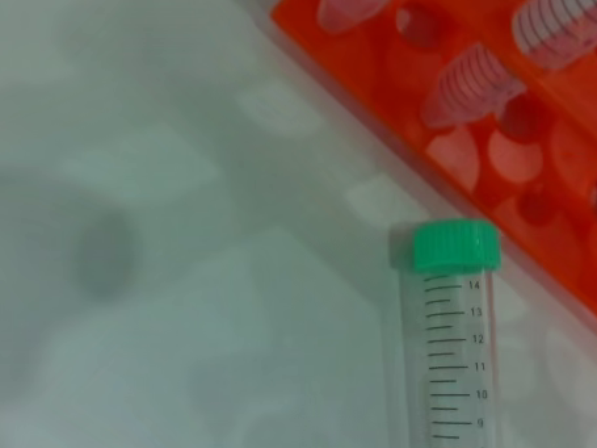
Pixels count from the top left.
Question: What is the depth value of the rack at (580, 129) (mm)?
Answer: 163 mm

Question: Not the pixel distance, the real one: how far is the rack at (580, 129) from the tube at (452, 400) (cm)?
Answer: 7.3 cm

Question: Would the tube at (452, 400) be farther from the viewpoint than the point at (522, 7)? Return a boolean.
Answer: true

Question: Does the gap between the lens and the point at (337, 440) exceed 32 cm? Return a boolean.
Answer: false

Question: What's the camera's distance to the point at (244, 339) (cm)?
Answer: 18.3 cm

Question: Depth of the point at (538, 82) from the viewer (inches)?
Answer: 6.3 in

